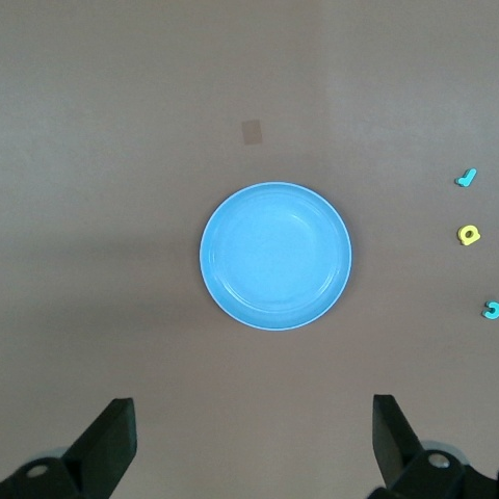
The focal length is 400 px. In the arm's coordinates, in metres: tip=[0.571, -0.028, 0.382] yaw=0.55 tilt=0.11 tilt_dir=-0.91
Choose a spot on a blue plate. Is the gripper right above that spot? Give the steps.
Blue plate: at (274, 246)
Where the gripper would land: (270, 245)
Error right in the image ~ 0.006 m
Error up in the image ~ -0.002 m
Image right, in the arm's axes = (cos(yaw), sin(yaw)) = (cos(0.55), sin(0.55)) = (0.853, 0.523)
Image up, in the arm's axes = (-sin(yaw), cos(yaw)) = (-0.523, 0.853)
Move = error right * image right + error up * image up = 0.006 * (0.853, 0.523) + (-0.002) * (-0.523, 0.853) = (0.006, 0.001) m
Target = tip + move = (0.571, -0.028) + (0.006, 0.001) = (0.577, -0.027) m
Distance to move = sqrt(0.006**2 + 0.001**2) = 0.006 m
Lined up (within 0.02 m)? 0.006 < 0.02, so yes
